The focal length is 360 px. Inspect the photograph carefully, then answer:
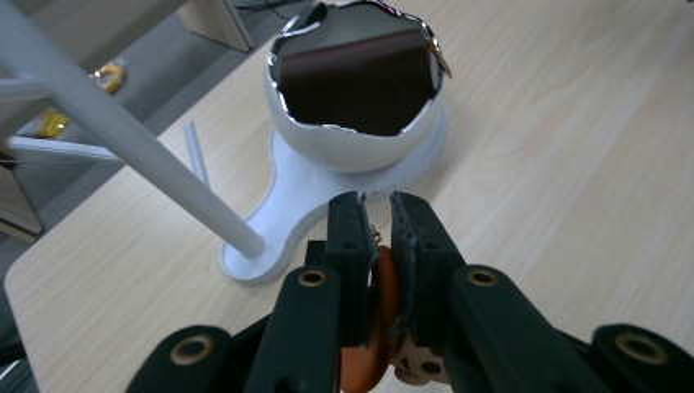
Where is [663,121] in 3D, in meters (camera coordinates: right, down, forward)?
(0.236, -0.056, 0.263)

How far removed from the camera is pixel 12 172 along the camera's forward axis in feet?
5.686

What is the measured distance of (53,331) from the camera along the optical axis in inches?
12.52

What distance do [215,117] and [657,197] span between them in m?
0.421

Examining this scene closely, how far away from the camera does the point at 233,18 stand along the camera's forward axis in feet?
5.298

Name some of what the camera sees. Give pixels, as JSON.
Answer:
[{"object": "white plastic stand", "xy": [323, 192]}]

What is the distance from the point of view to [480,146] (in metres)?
0.296

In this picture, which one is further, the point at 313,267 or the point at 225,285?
the point at 225,285

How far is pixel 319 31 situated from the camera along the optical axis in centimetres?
24.6

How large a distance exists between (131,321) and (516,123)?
1.204 ft

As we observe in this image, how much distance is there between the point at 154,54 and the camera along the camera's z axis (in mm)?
2011

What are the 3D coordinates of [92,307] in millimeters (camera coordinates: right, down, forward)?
(-232, 101, 322)

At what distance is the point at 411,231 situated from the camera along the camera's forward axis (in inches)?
3.42

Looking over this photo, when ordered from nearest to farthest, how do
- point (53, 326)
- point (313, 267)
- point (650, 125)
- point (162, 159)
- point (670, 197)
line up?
point (313, 267)
point (162, 159)
point (670, 197)
point (650, 125)
point (53, 326)

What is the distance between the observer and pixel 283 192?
309 mm

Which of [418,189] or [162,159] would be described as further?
[418,189]

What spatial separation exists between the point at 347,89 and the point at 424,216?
17.0cm

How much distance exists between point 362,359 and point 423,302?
23 millimetres
